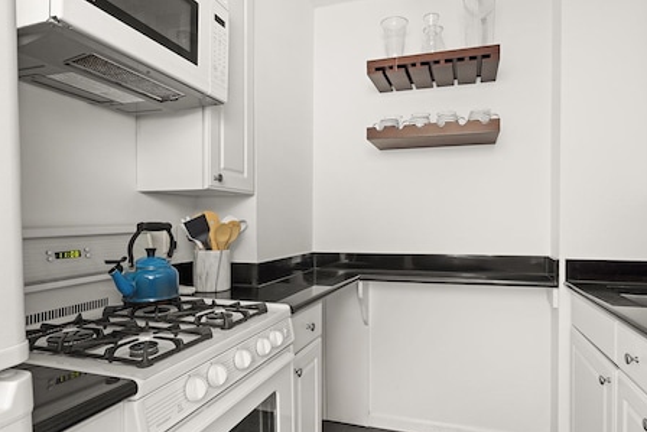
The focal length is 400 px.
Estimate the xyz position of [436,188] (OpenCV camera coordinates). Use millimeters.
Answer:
(671, -160, 2299)

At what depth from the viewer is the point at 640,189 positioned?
5.73 feet

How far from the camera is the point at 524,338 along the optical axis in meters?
2.10

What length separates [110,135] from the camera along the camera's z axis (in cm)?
160

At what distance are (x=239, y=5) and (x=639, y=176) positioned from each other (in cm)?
197

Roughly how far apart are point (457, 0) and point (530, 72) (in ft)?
1.97

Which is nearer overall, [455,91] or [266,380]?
[266,380]

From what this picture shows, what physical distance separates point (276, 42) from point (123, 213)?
45.3 inches

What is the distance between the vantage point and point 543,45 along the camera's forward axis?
2.09m

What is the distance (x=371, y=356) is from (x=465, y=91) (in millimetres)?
1643

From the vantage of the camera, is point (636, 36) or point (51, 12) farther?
point (636, 36)

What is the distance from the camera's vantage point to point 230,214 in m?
1.96

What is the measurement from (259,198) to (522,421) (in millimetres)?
1816

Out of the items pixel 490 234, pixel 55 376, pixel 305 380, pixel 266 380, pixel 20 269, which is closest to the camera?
pixel 20 269

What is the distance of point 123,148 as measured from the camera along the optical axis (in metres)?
1.66

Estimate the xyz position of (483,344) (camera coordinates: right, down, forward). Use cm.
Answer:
(90, 72, 218)

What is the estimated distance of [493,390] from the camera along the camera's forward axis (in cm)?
214

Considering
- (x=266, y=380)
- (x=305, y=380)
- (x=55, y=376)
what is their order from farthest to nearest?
(x=305, y=380) > (x=266, y=380) > (x=55, y=376)

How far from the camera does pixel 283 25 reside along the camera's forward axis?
220cm

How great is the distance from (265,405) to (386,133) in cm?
143

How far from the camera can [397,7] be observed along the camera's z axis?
2384 mm

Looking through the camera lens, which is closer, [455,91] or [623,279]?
[623,279]

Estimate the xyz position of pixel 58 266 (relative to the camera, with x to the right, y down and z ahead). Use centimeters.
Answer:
(-84, 16, 135)
